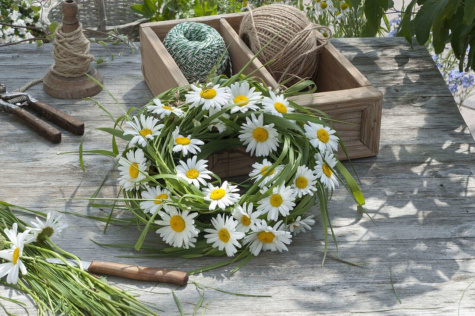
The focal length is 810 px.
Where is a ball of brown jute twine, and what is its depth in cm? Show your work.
Pixel: (286, 42)
Edge pixels: (248, 11), (317, 67)
Apparent span = √((317 − 248)² + (67 − 11)²) = 89 px
True span ≈ 13.0 cm
Depth = focal length × true span / apparent span = 810 × 13.0 / 89 = 118.3 cm
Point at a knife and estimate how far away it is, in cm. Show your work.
Pixel: (128, 270)
Edge pixels: (44, 259), (187, 279)
Apparent span = √((187 − 44)² + (279 − 259)²) = 144 px
True span ≈ 16.8 cm
Depth = focal length × true span / apparent span = 810 × 16.8 / 144 = 94.5 cm
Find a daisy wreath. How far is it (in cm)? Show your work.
Pixel: (217, 201)
Edge pixels: (81, 165), (340, 163)
Apparent span = √((340 − 81)² + (165 − 163)²) = 259 px
True span ≈ 31.7 cm
Depth = focal length × true span / apparent span = 810 × 31.7 / 259 = 99.1 cm
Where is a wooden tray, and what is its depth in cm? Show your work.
Pixel: (328, 94)
Edge pixels: (142, 48), (379, 118)
Apparent span = √((379 − 142)² + (118 − 48)²) = 247 px
True span ≈ 34.8 cm
Depth = focal length × true span / apparent span = 810 × 34.8 / 247 = 114.1 cm
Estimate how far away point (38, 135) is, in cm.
117.3
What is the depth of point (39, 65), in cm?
134.8
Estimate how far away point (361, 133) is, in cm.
113.0
